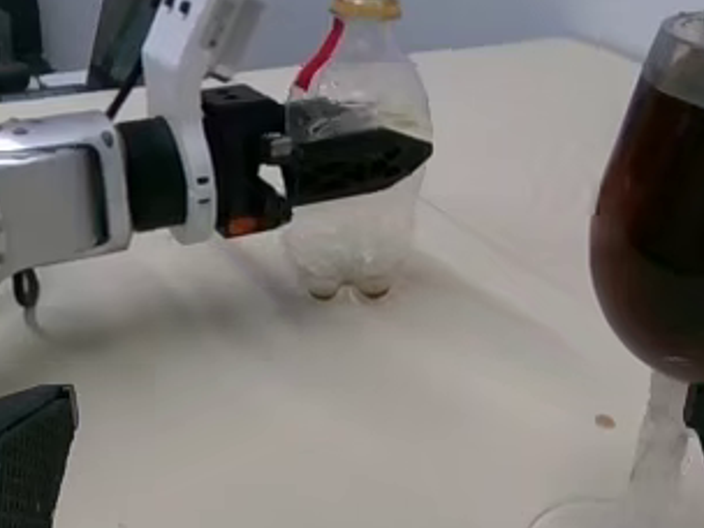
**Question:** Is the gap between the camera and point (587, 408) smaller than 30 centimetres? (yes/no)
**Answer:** no

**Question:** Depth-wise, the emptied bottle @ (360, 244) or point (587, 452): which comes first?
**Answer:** point (587, 452)

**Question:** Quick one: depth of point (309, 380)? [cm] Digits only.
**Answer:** 37.7

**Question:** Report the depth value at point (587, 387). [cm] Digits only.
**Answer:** 38.7

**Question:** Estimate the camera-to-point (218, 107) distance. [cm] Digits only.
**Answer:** 37.8

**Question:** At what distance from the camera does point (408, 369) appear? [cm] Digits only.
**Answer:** 39.0

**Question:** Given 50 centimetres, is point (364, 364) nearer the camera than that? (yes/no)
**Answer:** yes

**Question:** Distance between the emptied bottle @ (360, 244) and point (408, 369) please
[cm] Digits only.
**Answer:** 7.1

